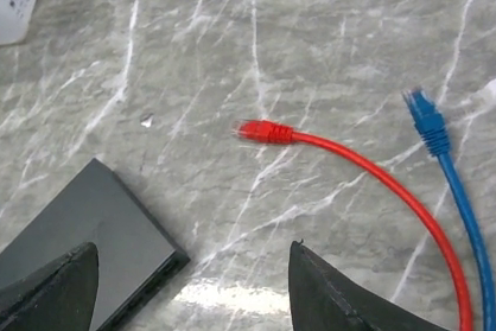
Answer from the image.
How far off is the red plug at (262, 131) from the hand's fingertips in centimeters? About 17.8 centimeters.
